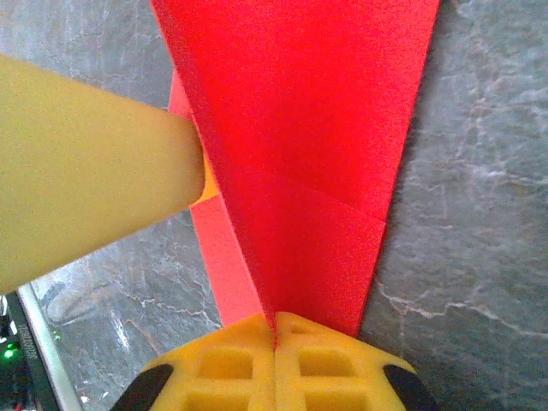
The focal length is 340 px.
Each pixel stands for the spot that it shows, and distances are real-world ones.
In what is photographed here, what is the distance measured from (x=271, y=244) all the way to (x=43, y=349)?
30.7 cm

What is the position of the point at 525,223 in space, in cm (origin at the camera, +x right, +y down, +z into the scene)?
(4.3, 0.4, 5.7)

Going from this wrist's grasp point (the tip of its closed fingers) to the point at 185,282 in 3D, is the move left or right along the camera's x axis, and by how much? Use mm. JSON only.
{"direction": "left", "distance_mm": 36}

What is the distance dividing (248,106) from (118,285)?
0.419 ft

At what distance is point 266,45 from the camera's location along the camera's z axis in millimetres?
92

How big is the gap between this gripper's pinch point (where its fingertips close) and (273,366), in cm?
3.0

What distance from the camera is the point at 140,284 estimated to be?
0.513 feet

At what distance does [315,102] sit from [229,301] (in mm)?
70

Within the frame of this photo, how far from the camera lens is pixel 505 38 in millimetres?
58

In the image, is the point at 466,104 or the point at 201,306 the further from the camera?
the point at 201,306

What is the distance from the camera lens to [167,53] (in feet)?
0.43

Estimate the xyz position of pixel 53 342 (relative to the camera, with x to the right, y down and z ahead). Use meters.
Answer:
(-0.181, 0.114, 0.268)

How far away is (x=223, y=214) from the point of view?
0.11 m

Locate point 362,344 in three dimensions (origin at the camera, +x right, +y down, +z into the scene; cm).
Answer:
(1.8, 3.0, 7.2)

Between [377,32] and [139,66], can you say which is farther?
[139,66]

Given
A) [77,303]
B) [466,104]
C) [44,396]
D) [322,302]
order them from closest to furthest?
1. [466,104]
2. [322,302]
3. [77,303]
4. [44,396]

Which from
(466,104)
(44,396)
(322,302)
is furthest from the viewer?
(44,396)

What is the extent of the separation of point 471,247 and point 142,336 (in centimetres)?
14.9

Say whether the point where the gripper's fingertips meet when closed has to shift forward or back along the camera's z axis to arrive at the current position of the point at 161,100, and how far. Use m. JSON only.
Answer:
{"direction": "forward", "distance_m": 0.043}

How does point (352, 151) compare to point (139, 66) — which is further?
point (139, 66)

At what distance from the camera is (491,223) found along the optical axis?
6.0 centimetres

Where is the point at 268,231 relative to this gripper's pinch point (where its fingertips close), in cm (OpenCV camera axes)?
(-0.3, -2.7, 0.1)

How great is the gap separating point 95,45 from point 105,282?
130 mm

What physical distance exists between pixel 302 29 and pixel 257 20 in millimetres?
16

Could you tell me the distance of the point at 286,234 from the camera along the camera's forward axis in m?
0.09

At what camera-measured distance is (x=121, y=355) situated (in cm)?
17.6

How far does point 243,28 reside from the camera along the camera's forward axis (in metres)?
0.10
